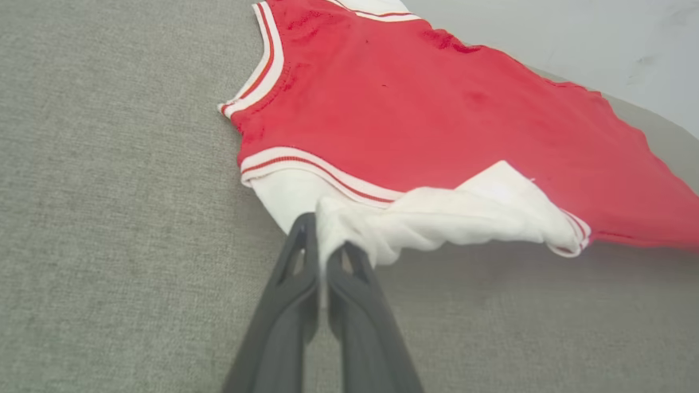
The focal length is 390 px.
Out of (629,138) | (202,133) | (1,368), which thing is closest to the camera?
(1,368)

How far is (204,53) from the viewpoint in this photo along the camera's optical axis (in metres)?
0.270

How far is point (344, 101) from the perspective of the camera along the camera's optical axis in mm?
276

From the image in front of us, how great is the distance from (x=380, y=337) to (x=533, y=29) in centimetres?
78.6

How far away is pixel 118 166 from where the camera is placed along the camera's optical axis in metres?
0.191

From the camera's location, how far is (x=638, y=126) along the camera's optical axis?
510 mm

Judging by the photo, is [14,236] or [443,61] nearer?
[14,236]

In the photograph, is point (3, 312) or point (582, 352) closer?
point (3, 312)

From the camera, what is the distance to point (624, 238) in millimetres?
280

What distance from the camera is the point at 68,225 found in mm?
167

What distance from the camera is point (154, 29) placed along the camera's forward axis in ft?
0.880

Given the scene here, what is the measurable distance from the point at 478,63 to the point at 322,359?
0.348 m

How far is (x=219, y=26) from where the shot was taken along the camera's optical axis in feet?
0.980

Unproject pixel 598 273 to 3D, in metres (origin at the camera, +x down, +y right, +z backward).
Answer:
(0.055, 0.177, -0.276)

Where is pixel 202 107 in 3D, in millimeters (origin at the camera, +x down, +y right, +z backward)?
(-55, -90, -234)

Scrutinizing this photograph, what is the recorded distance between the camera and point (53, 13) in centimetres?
24.7

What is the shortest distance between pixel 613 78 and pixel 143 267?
93.2 cm

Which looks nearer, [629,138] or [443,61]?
[443,61]

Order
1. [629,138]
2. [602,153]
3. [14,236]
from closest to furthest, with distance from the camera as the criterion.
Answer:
1. [14,236]
2. [602,153]
3. [629,138]

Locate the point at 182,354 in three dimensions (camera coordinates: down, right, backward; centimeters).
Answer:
(6.7, -7.0, -16.0)

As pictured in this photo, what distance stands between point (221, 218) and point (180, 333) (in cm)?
5.8

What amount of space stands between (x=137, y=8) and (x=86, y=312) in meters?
0.234

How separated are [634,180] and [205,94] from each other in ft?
1.213
